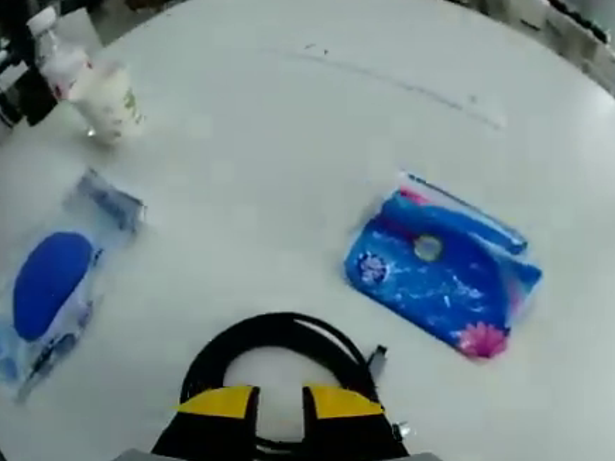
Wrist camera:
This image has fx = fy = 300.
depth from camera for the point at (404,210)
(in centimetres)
About 18.6 cm
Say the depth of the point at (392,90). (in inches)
About 12.0 in
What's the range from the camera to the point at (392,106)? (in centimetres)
About 28.8 cm
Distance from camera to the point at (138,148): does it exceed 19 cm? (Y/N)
Y
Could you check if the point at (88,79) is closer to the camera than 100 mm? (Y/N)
N
